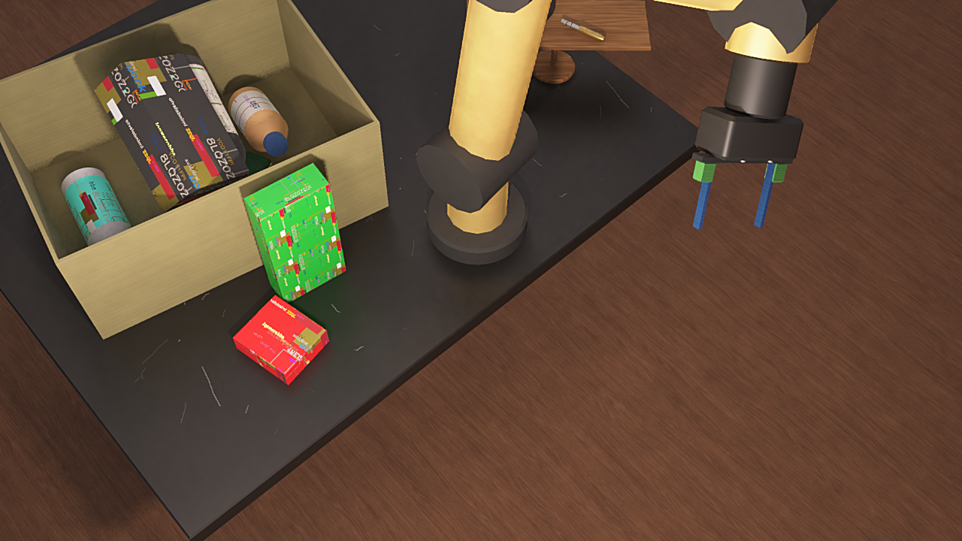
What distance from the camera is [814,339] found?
1.986m

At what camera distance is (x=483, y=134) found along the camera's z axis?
110.5 centimetres

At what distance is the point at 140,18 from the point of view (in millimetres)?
1532

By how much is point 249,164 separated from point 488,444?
0.775 metres

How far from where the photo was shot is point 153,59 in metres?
1.179

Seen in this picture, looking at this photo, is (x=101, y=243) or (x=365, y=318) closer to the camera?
(x=101, y=243)

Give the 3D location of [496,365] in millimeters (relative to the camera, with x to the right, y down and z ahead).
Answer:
(30, 186, 1945)

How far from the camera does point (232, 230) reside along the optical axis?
1205 mm

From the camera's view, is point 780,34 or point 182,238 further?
point 182,238

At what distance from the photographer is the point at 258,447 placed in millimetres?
1154

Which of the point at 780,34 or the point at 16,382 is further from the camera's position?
the point at 16,382

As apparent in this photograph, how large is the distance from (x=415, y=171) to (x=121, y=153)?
411 mm

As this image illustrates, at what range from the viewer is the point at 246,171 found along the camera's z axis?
121.7 cm

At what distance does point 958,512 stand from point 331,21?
139.3 centimetres

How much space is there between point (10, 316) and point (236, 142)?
987 millimetres

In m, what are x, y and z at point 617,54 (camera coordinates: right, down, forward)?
(0.330, -0.523, 2.405)

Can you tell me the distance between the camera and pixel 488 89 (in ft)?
3.401
